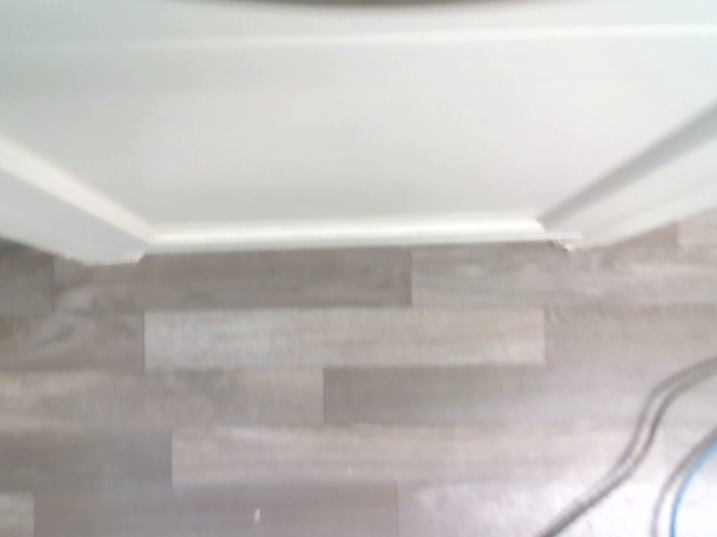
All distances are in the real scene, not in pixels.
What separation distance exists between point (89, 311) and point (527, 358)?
48.6 cm

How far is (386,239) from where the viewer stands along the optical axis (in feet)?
2.671

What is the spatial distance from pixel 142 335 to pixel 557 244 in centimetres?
47.0

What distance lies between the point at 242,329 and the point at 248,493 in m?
0.179

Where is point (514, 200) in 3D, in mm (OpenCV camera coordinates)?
(127, -56, 691)

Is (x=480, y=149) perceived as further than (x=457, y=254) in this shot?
No

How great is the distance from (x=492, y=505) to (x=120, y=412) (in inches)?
16.55

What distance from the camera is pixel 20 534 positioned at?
2.991 feet

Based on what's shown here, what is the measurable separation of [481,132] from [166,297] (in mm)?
550

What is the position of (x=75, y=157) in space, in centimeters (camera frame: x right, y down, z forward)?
(-16.8, -6.6, 49.9)

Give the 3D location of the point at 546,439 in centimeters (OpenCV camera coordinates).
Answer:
(20.7, 18.8, 93.4)

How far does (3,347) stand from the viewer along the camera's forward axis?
921 millimetres

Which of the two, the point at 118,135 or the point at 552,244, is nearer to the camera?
the point at 118,135

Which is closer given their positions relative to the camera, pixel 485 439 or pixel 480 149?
pixel 480 149

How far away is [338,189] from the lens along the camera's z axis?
2.022 feet

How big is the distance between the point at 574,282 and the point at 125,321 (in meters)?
0.498

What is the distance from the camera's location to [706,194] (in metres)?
0.629

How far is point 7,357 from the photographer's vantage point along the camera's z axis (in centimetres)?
92.0

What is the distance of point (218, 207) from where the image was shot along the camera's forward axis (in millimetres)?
677

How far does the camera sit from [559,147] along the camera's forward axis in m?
0.508

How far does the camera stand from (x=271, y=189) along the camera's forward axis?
0.610m
